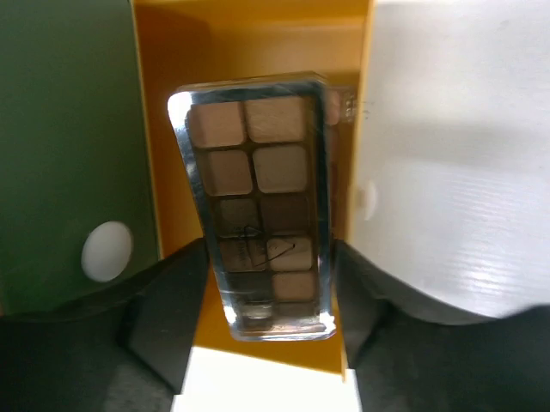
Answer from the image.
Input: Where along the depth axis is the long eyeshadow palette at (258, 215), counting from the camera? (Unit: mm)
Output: 124 mm
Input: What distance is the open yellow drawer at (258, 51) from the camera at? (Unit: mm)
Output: 193 mm
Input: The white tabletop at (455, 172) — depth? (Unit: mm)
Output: 187 mm
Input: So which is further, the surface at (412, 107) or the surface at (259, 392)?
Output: The surface at (259, 392)
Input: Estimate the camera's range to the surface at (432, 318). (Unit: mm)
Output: 64 mm
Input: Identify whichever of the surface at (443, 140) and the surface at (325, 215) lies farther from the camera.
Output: The surface at (443, 140)
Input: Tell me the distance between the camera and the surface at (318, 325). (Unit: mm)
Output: 145 mm
